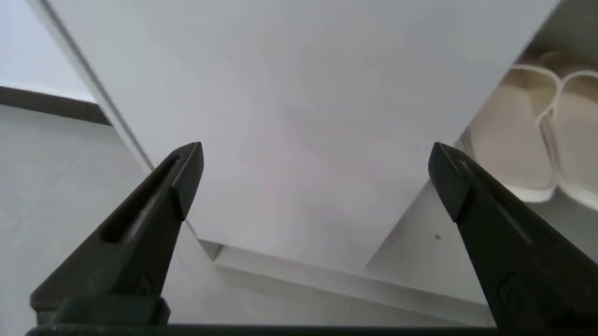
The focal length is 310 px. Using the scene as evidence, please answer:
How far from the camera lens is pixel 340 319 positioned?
50.2 cm

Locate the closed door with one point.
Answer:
(308,93)

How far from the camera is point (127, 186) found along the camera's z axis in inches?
25.64

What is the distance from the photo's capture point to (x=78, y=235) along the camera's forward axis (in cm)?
60.0
